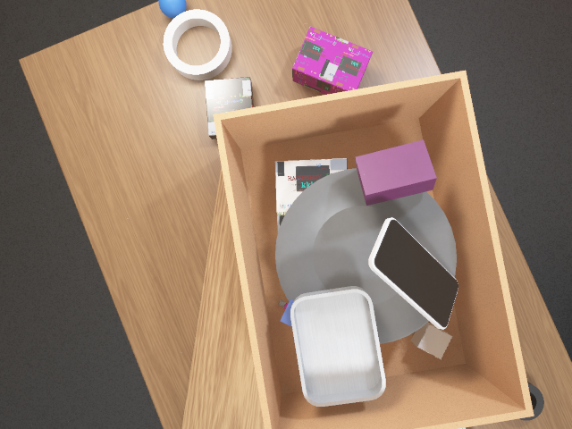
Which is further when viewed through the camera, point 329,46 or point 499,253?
point 329,46

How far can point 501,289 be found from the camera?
0.466 m

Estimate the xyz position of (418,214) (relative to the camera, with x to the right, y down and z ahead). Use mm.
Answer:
(172, -1, 531)

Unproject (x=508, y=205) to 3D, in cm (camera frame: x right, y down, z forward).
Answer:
(82.5, -3.5, 151.5)

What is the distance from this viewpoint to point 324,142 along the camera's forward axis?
0.648m

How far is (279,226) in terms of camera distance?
22.83 inches

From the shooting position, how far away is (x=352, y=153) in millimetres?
646

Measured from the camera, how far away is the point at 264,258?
64.2 cm

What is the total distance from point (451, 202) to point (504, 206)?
110.8cm

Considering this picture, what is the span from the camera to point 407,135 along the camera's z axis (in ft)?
2.115

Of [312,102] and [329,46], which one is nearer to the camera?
[312,102]

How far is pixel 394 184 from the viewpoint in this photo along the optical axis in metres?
0.483

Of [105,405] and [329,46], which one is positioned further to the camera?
[105,405]

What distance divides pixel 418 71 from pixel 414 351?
1.441ft

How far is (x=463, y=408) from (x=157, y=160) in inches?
21.65

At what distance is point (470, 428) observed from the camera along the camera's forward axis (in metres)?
0.625

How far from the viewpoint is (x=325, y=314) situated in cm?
53.4

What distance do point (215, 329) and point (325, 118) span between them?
1.177ft

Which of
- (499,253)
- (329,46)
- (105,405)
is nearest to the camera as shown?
(499,253)

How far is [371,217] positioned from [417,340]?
204 mm

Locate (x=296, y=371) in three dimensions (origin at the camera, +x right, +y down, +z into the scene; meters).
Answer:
(0.016, 0.240, 0.632)

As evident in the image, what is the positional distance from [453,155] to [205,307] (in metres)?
0.423

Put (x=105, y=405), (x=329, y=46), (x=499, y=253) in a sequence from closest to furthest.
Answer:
(x=499, y=253) → (x=329, y=46) → (x=105, y=405)
